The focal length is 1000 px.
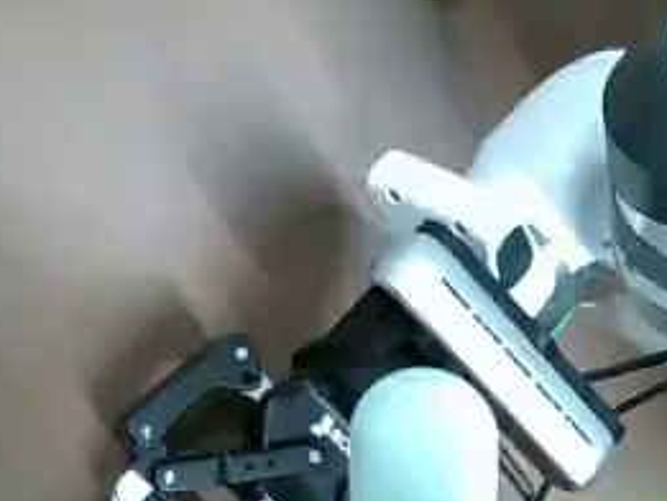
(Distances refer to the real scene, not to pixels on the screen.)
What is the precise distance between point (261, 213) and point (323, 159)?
0.06 meters

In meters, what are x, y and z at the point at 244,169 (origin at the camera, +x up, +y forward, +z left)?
(0.039, 0.496, 0.042)

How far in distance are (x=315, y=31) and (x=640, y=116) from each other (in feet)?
0.80

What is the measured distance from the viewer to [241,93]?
1.665ft

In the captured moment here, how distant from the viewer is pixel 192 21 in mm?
496

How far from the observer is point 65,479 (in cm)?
39.1

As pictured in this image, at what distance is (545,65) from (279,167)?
311mm

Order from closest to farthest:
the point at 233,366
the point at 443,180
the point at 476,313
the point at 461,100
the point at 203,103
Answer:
the point at 476,313 → the point at 443,180 → the point at 233,366 → the point at 203,103 → the point at 461,100

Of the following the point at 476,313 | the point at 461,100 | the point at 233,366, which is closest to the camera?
the point at 476,313

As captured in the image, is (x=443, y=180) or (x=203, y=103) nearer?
(x=443, y=180)

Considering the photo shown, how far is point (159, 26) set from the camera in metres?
0.48

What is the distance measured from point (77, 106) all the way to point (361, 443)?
0.33 meters

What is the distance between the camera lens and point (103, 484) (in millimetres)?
402

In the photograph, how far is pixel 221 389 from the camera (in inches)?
17.35

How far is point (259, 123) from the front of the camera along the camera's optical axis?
0.51 m

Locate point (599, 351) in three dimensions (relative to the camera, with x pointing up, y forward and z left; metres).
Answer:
(-0.052, 0.496, -0.137)

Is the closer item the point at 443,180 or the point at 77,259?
the point at 443,180

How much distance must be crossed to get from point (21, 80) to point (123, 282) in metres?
0.09

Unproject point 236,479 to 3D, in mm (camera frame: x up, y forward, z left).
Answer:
(-90, 394, 37)

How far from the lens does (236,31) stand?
0.52 metres

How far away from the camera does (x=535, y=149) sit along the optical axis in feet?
1.47

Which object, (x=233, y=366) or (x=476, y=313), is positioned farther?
(x=233, y=366)
